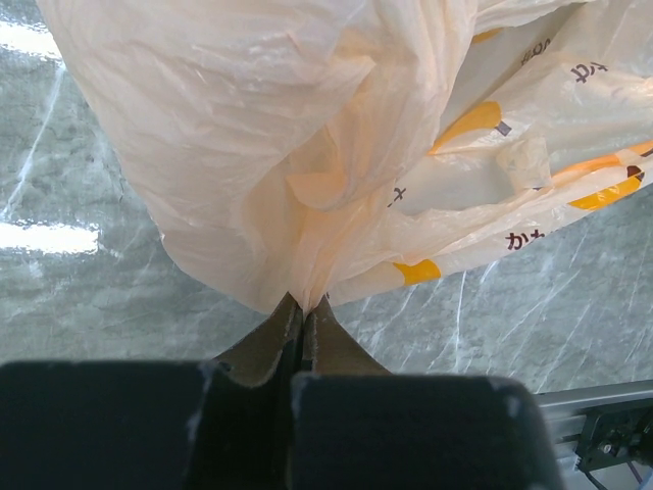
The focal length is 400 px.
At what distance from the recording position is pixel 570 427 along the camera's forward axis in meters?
0.389

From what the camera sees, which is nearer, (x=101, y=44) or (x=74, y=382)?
(x=74, y=382)

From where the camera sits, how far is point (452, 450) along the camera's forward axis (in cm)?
3.0

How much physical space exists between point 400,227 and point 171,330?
0.138 m

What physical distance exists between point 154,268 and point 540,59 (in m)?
0.250

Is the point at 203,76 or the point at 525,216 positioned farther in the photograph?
the point at 525,216

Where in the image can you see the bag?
(306, 133)

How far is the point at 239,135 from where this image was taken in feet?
0.406

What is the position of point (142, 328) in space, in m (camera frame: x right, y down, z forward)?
(-0.099, 0.044, 0.215)

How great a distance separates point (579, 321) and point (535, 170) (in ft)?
0.699

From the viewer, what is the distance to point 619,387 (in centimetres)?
40.3

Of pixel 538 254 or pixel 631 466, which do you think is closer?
pixel 538 254

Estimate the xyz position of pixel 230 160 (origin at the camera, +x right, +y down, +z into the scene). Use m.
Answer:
(-0.030, -0.028, 0.128)

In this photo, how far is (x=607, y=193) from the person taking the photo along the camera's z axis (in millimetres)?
191

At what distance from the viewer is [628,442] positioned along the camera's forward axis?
41.5 centimetres

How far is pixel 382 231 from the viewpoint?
17.8 centimetres

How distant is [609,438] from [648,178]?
334 mm

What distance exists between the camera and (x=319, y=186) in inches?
5.38
